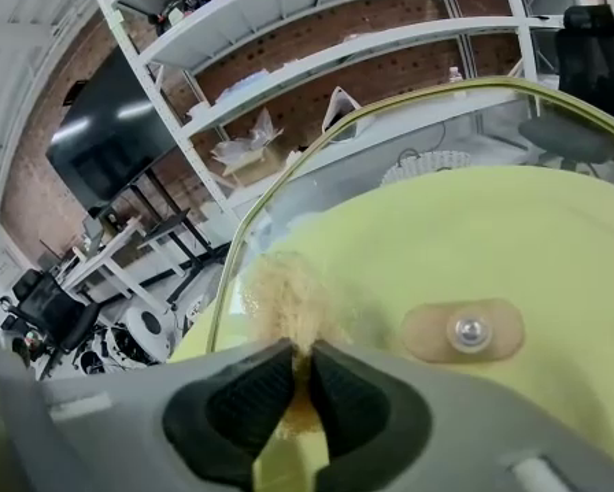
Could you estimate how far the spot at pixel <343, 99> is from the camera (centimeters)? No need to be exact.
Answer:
about 91 centimeters
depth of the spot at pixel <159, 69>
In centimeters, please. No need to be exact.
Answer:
about 78 centimeters
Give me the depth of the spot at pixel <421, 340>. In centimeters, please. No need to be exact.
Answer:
about 11 centimeters
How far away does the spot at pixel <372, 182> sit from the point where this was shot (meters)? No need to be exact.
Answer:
about 1.44 meters
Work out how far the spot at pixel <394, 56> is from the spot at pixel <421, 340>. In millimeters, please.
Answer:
about 1854 millimeters
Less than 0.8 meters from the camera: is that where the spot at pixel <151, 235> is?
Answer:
no
